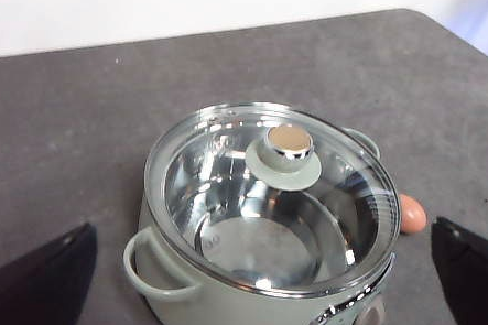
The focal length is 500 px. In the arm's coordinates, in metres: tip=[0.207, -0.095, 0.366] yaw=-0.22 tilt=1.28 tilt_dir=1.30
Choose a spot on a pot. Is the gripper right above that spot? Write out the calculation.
Pot: at (234, 318)
Going straight down, the gripper lands: below the picture
Offset right in the picture: about 0.018 m
Offset up in the picture: about 0.137 m
Picture right, in the arm's axes = (cos(yaw), sin(yaw)) = (cos(-0.22), sin(-0.22)) = (0.976, -0.218)
Picture up, in the arm's axes = (-sin(yaw), cos(yaw)) = (0.218, 0.976)
Move = offset right * picture right + offset up * picture up = 0.018 * (0.976, -0.218) + 0.137 * (0.218, 0.976) = (0.047, 0.130) m
New position = tip + move = (0.207, -0.095) + (0.047, 0.130) = (0.254, 0.035) m
Length of the move = sqrt(0.047^2 + 0.130^2) = 0.138 m
Lined up (within 0.02 m)? 0.138 >= 0.02, so no
